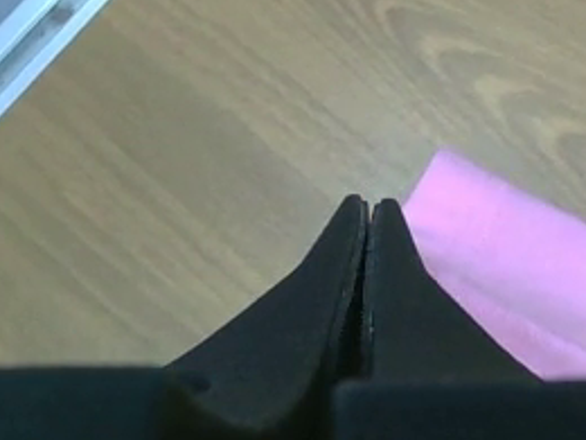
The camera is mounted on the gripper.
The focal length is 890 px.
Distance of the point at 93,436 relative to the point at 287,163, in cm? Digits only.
24.2

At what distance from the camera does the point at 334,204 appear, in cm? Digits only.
27.1

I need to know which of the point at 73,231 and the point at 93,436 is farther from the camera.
point at 73,231

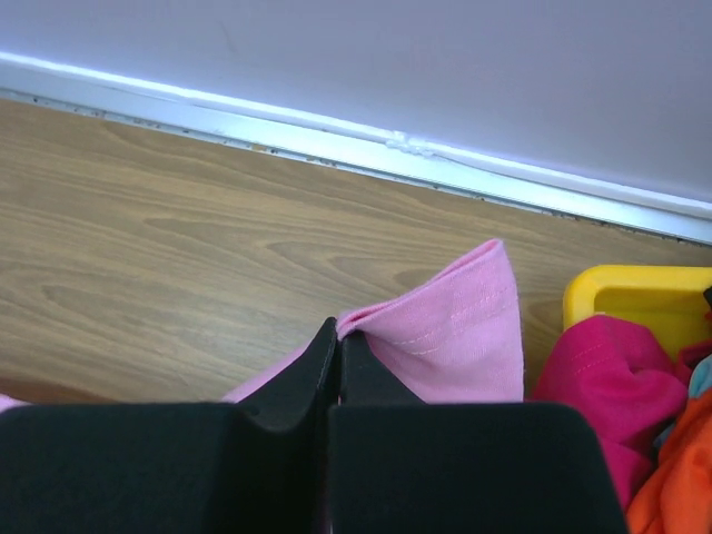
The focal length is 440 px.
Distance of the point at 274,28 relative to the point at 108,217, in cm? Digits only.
19.0

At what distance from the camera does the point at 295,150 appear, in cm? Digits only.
32.4

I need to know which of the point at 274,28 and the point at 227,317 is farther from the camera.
point at 227,317

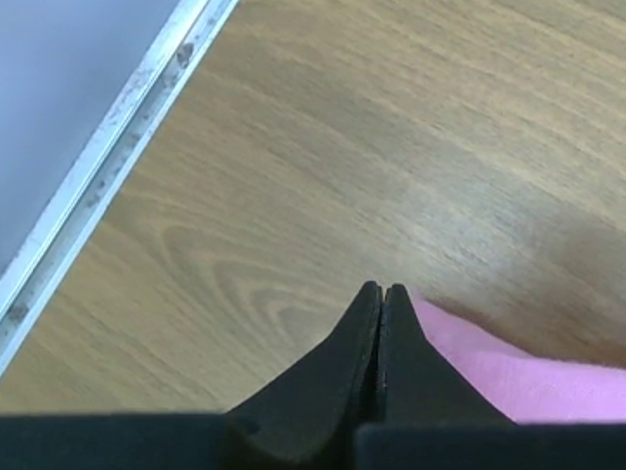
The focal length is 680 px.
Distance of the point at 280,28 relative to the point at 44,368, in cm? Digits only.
14.7

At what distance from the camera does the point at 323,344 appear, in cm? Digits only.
10.8

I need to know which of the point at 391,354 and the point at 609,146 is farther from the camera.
point at 609,146

